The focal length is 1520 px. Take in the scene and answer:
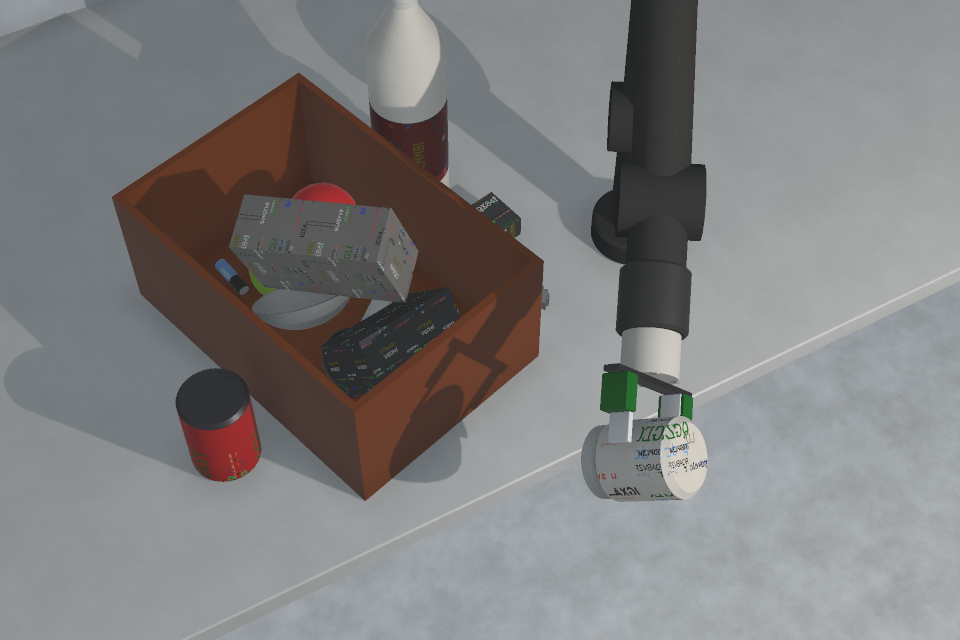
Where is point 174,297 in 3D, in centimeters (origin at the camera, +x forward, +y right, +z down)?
(164.9, -33.1, -2.4)

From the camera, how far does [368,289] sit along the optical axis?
155.8 cm

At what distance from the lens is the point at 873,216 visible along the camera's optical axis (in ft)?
5.93

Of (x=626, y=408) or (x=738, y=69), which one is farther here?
(x=738, y=69)

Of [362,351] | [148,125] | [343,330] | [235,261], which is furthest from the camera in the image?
[148,125]

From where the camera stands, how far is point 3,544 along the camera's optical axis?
5.086 feet

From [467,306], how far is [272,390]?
259 mm

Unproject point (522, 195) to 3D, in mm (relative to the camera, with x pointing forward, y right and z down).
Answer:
(1826, 51, -149)

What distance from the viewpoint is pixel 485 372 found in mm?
1609

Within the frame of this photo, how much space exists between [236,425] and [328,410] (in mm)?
99

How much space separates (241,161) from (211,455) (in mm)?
358

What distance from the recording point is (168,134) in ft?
6.18

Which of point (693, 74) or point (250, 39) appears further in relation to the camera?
point (250, 39)

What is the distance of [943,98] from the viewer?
192.1cm

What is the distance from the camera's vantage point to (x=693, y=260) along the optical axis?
5.798 feet

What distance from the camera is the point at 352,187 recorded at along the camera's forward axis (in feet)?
5.79

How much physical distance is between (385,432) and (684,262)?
0.34 metres

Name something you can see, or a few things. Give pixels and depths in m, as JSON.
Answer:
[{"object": "box", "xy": [388, 339], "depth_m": 1.541}, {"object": "jar", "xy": [646, 461], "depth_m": 1.360}]
